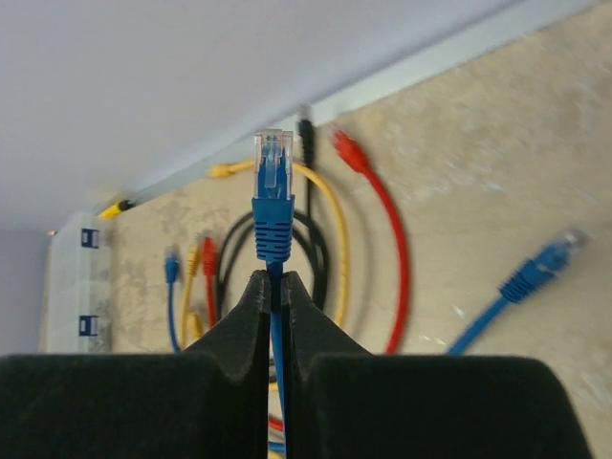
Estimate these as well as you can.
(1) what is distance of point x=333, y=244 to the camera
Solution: 29.5 centimeters
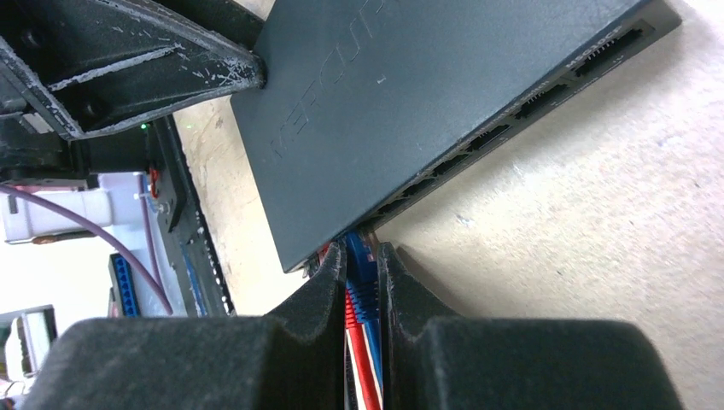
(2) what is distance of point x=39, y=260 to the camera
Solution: 205.5 centimeters
